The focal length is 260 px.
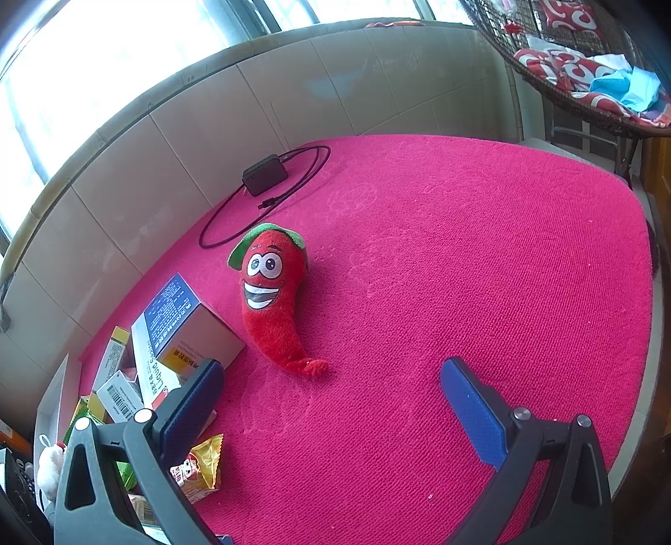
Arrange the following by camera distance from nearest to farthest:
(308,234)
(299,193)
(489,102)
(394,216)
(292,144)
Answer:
(394,216), (308,234), (299,193), (292,144), (489,102)

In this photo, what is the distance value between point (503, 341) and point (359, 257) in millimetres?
121

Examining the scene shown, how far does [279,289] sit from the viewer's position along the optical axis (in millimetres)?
165

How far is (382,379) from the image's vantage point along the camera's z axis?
0.418 ft

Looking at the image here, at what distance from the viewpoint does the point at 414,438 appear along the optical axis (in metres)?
0.100

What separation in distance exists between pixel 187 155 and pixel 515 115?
5.618 feet

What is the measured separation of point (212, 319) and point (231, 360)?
39mm

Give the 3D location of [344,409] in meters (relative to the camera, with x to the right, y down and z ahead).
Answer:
(0.007, 0.066, 0.125)

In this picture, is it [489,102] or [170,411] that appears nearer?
[170,411]

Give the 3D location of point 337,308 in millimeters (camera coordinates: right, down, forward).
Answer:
(4, 16, 173)

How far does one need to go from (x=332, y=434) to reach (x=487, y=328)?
0.098 metres

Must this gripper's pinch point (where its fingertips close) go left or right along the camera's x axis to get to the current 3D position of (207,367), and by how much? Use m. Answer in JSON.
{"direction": "left", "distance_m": 0.052}

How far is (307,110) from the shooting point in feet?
1.624

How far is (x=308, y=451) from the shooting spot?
116 millimetres

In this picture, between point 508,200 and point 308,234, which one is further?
point 308,234

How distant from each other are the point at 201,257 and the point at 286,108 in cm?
38.4

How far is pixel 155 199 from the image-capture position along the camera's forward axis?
1.273 ft

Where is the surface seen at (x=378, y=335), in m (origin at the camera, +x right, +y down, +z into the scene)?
(0.027, 0.029, 0.146)

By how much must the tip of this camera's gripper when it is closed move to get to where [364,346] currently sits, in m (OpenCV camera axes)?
(0.018, -0.001, 0.017)

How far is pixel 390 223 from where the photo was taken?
208mm

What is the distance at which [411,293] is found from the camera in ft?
0.508

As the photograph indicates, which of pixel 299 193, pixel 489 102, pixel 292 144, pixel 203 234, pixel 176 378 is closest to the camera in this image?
pixel 176 378

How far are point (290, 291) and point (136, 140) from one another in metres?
0.449

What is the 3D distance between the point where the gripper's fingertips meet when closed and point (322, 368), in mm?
14

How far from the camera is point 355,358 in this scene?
0.468 ft

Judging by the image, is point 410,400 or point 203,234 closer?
point 410,400

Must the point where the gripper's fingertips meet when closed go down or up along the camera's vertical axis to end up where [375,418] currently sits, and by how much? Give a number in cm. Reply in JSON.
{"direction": "down", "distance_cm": 3.0}
